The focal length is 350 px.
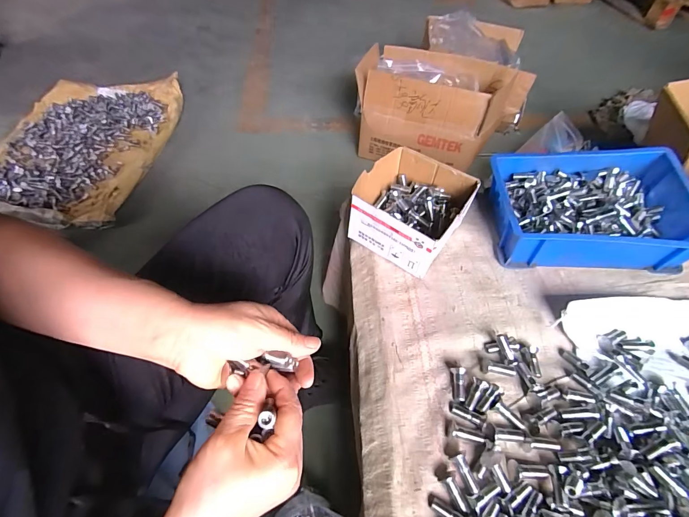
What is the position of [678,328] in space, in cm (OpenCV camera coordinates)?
(43.5, 9.1, 45.6)

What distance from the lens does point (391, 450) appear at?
35.2 centimetres

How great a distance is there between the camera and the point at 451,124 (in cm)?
98.1

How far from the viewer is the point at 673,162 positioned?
1.660 feet

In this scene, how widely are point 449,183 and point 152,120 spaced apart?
1199 mm

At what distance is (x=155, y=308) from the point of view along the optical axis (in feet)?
0.848

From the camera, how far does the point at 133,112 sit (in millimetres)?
1293

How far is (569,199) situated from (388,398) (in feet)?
1.313

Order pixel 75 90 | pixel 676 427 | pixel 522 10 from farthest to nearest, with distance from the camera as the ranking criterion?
1. pixel 522 10
2. pixel 75 90
3. pixel 676 427

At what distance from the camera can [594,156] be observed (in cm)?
52.5

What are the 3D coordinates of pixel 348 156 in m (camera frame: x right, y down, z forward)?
(0.014, -0.330, 1.131)

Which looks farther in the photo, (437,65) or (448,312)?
(437,65)

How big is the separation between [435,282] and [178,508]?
1.228 feet

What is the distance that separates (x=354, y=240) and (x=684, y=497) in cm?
43.1

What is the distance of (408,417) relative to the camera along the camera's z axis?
1.220 feet

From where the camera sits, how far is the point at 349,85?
1503 millimetres

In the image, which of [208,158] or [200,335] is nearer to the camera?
[200,335]

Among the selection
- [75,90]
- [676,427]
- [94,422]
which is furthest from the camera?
[75,90]

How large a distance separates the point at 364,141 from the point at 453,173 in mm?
657

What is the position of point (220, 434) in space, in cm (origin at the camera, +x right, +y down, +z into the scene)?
(-8.1, 11.5, 23.0)

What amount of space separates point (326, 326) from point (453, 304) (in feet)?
1.182

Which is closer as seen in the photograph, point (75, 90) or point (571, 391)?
point (571, 391)

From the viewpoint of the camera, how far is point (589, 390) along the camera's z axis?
39.4 cm
